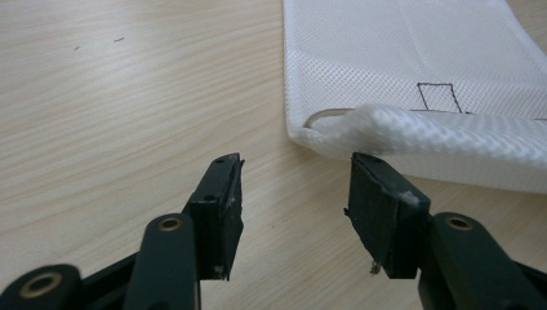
Q: Can you tell how far the spot at (87, 32) is from the camera? A rough figure will do.
A: ~24 centimeters
Q: Is the spot at (440, 200) at less than 30 centimeters from the camera? Answer yes or no.
A: Yes
Q: Measure the spot at (444, 47) to the spot at (5, 133), straight line. A rough figure will do.
A: ~37 centimeters
Q: What's the camera's distance to the spot at (5, 133)? A rough figure will do.
A: ~17 centimeters
Q: Let me check the distance from the spot at (87, 32) to the spot at (283, 78). A rough figure will do.
A: ~17 centimeters
Q: Taking 33 centimeters as the threshold, is the spot at (283, 78) beyond it from the camera? Answer yes or no.
A: No
Q: Does the spot at (444, 47) or the spot at (10, 144) sit farther from the camera?
A: The spot at (444, 47)
